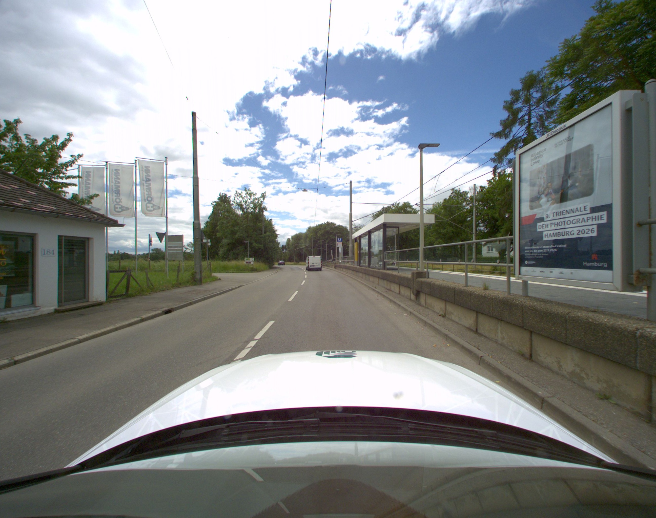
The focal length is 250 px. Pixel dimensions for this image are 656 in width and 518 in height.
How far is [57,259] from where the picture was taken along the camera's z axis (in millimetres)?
6855

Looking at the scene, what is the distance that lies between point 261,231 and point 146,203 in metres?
31.2

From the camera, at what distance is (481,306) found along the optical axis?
4.13 m

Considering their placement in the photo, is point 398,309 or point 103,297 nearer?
point 398,309

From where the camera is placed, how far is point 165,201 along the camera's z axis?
14192 millimetres

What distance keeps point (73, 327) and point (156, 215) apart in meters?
9.93

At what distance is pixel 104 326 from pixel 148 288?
5262 mm

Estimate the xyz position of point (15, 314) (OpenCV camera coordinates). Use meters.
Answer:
(-7.65, 1.36, 5.92)

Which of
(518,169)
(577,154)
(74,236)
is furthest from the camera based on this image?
(74,236)

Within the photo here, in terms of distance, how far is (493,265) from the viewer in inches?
164

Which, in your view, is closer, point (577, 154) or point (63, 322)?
point (577, 154)

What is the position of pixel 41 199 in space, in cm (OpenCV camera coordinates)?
(-812, -160, 684)

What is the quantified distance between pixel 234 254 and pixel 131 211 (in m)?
25.4

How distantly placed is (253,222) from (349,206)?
1902 centimetres

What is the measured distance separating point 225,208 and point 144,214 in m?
24.1

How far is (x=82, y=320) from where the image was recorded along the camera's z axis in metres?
6.19

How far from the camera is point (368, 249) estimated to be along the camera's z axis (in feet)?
51.9

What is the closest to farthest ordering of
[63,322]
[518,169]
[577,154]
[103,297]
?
1. [577,154]
2. [518,169]
3. [63,322]
4. [103,297]

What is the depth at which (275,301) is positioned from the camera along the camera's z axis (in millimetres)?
9224

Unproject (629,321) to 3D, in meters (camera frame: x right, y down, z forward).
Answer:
(2.66, 0.56, 2.20)

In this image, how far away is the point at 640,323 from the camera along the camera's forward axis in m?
2.14

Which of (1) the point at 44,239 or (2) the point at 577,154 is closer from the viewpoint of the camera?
(2) the point at 577,154

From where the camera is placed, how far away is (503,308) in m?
3.61
